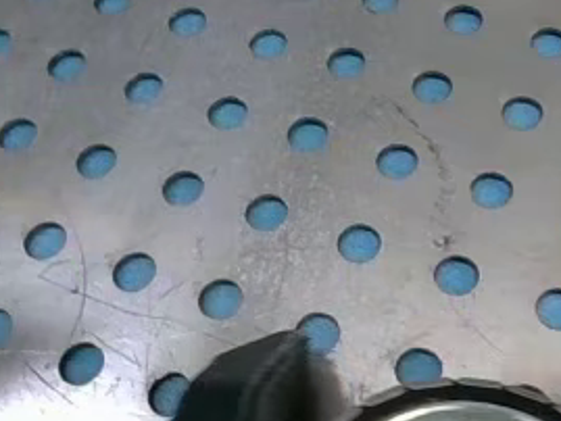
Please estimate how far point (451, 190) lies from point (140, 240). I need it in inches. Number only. 1.9
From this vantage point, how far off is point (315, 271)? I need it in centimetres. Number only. 12.1
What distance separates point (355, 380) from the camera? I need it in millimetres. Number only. 112
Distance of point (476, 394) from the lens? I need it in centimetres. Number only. 8.8
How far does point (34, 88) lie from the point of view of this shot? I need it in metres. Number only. 0.148
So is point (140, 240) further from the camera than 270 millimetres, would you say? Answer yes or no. no
